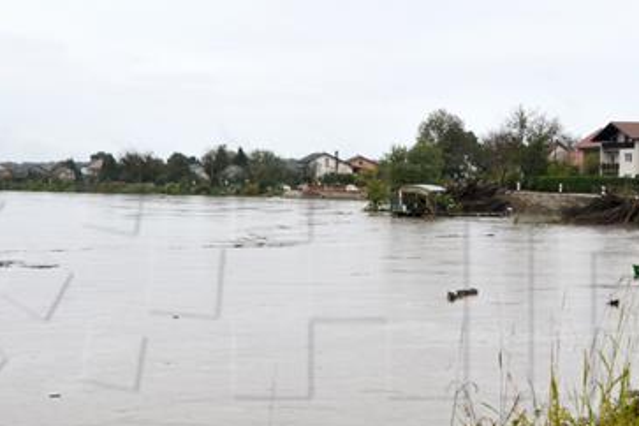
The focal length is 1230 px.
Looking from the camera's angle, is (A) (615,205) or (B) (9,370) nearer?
(B) (9,370)

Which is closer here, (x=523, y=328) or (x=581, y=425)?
(x=581, y=425)

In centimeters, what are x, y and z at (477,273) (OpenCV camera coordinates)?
(427, 164, 3282)

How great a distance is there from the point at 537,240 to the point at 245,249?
13.6 m

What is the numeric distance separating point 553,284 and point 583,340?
11.1m

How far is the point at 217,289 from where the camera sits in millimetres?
28576

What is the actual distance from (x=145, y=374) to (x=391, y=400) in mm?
3659

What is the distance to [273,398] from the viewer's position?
13928 mm

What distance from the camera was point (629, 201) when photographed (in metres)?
69.4

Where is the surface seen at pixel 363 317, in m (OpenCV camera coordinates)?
(0.81, 1.93, 22.48)

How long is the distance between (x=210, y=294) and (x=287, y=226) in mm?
38892

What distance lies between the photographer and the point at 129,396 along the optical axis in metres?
14.1

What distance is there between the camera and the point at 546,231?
2387 inches

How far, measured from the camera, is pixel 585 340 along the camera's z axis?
60.2 feet

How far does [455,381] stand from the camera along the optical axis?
1498cm

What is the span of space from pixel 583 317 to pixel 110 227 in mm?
40989

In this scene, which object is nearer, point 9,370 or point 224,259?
point 9,370

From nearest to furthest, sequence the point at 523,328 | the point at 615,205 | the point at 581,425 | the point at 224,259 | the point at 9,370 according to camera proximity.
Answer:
the point at 581,425 → the point at 9,370 → the point at 523,328 → the point at 224,259 → the point at 615,205

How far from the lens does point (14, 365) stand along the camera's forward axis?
16.7 metres

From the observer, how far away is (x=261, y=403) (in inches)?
535

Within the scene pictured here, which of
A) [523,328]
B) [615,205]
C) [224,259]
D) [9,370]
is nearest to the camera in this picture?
[9,370]

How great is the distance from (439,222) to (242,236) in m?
21.7

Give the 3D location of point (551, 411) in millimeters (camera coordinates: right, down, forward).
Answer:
(1503, 1281, 7814)
